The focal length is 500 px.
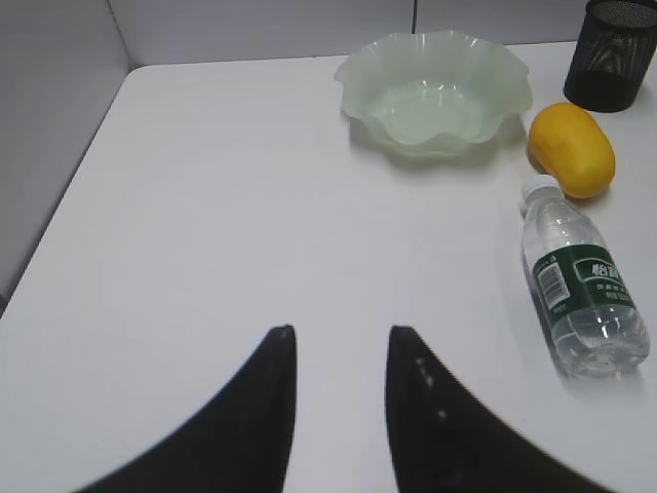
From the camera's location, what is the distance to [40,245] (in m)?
0.481

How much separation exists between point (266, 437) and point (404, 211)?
1.374 feet

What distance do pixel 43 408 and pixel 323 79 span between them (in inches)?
19.00

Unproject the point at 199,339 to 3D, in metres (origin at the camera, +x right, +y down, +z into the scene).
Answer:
(-0.102, 0.087, 0.401)

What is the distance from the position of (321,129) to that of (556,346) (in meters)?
0.347

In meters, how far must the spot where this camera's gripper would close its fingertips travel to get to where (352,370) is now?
0.266

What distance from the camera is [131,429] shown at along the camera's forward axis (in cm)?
35.3

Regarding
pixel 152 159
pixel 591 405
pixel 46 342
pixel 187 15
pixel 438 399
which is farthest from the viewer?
pixel 187 15

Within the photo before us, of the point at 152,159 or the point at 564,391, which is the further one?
the point at 152,159

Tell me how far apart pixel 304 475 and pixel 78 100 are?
47.0 cm

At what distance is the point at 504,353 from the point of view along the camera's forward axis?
0.379 meters

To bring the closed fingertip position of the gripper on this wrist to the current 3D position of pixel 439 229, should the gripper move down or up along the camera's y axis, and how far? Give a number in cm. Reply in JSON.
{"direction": "up", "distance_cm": 3.1}

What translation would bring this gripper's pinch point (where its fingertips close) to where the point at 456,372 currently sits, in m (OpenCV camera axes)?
(0.091, 0.073, 0.250)

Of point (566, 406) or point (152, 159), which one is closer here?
point (566, 406)

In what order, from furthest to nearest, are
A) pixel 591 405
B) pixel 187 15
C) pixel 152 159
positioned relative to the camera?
1. pixel 187 15
2. pixel 152 159
3. pixel 591 405

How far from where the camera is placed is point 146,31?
0.678 m

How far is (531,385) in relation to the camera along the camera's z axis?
36.0cm

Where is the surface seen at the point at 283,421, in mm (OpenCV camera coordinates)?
(-9, 38, 100)

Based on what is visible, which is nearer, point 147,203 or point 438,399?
point 438,399

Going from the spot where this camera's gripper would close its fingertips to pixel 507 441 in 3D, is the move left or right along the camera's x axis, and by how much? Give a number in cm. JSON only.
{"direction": "right", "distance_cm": 2.3}

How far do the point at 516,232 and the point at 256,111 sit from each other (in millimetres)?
340

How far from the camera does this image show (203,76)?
684 mm

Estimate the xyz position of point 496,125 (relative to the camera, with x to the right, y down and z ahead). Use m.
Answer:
(0.166, -0.102, 0.503)

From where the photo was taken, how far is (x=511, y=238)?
0.456 metres

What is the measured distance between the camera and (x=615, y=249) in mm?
441

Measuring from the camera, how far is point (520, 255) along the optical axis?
443 millimetres

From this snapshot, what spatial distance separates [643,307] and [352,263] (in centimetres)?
23.2
